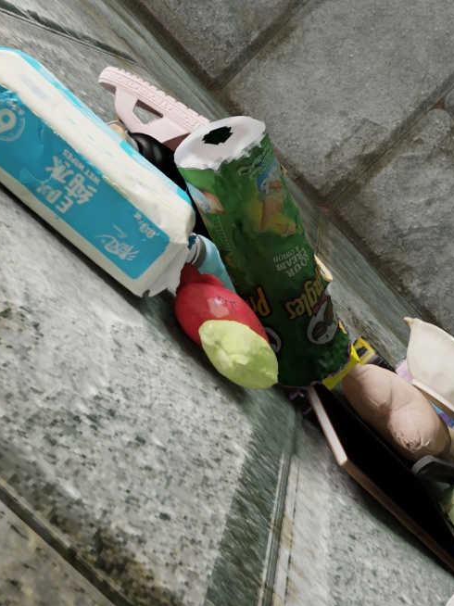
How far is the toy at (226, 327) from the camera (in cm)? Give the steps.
Edge pixels: (181, 270), (276, 384)
Physical span across the view ~ 11.0 cm
Span in the image = sqrt((276 - 181)**2 + (384 - 270)**2) = 148 px
Focal length ~ 850 px
Distance from the camera = focal length * physical span / span in the image = 850 * 11.0 / 148 = 63.2 cm
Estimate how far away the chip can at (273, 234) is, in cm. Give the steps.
Edge pixels: (210, 124), (320, 381)
Physical span across the view ~ 22.0 cm
Span in the image = sqrt((320 - 210)**2 + (381 - 124)**2) = 280 px
Distance from the camera = focal length * physical span / span in the image = 850 * 22.0 / 280 = 66.8 cm
